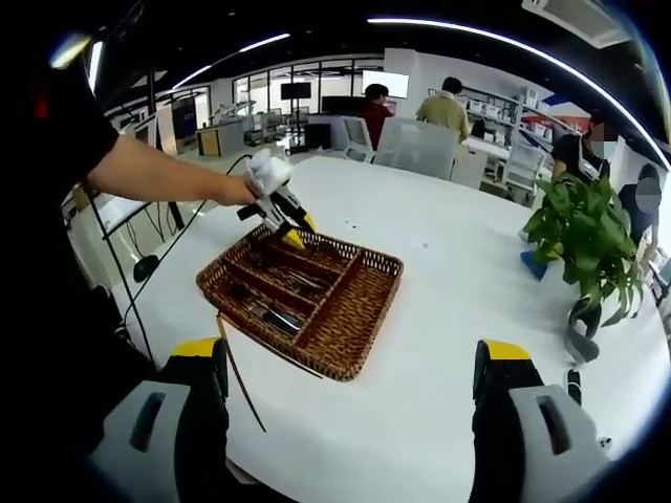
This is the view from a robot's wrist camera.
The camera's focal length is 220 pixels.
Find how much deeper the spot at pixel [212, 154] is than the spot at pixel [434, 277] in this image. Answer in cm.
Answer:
371.5 centimeters.
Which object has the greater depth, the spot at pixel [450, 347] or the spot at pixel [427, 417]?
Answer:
The spot at pixel [450, 347].
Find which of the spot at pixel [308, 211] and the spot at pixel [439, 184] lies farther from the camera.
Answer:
The spot at pixel [439, 184].
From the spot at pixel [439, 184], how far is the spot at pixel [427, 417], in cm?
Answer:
92.2 centimeters.
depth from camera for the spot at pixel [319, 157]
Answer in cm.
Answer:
117.2 centimeters.
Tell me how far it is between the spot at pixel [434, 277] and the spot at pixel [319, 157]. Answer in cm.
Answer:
96.6 centimeters.
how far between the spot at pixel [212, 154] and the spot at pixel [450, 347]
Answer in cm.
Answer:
559.5 centimeters.
